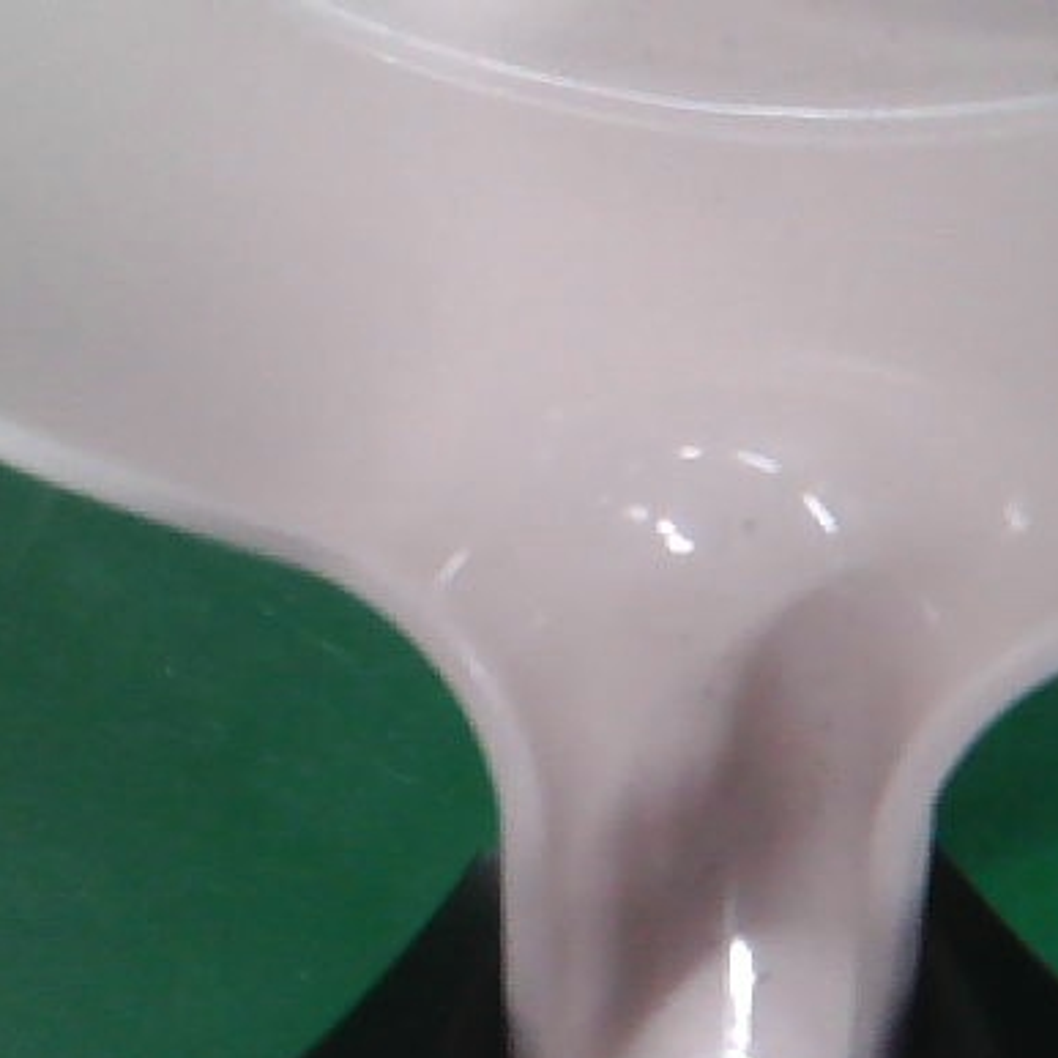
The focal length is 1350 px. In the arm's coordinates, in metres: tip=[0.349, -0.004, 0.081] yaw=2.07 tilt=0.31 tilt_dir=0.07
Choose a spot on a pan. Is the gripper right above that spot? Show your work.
Pan: at (739, 329)
Where the gripper would land: (701, 932)
Offset right in the picture ≈ -0.002 m
Offset up in the picture ≈ 0.045 m
Picture right, in the arm's axes = (cos(yaw), sin(yaw)) = (cos(2.07), sin(2.07)) = (-0.479, 0.878)
Picture up, in the arm's axes = (-sin(yaw), cos(yaw)) = (-0.878, -0.479)
Move = offset right * picture right + offset up * picture up = -0.002 * (-0.479, 0.878) + 0.045 * (-0.878, -0.479) = (-0.039, -0.023) m
Goal = tip + move = (0.349, -0.004) + (-0.039, -0.023) = (0.310, -0.027) m
Distance to move = sqrt((-0.039)^2 + (-0.023)^2) = 0.045 m
Lined up (within 0.02 m)? 0.045 >= 0.02, so no
